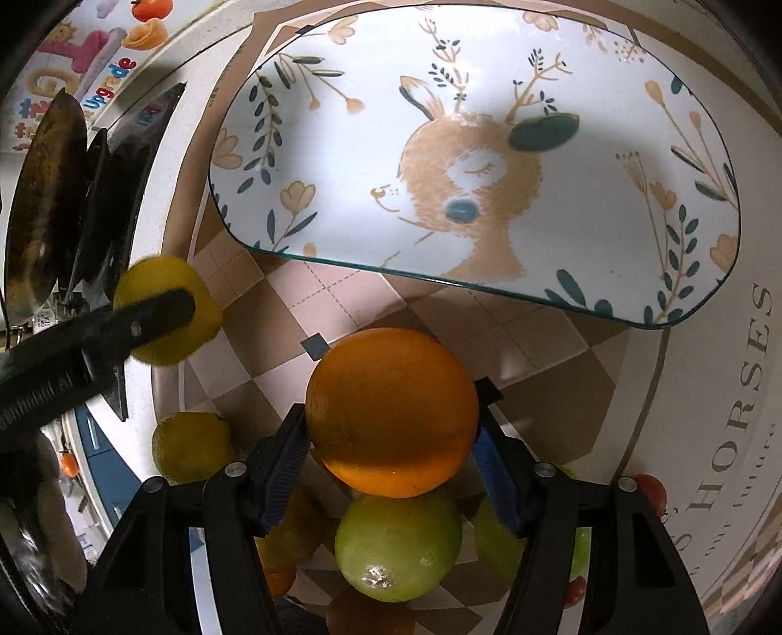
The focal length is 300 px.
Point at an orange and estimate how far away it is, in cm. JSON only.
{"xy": [392, 402], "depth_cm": 8.4}
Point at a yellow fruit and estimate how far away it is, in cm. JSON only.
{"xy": [191, 444], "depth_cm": 14.0}
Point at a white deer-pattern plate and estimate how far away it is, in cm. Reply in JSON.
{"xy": [528, 155], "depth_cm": 9.4}
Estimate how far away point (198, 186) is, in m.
0.165
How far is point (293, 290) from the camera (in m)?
0.139
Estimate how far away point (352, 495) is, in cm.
13.6
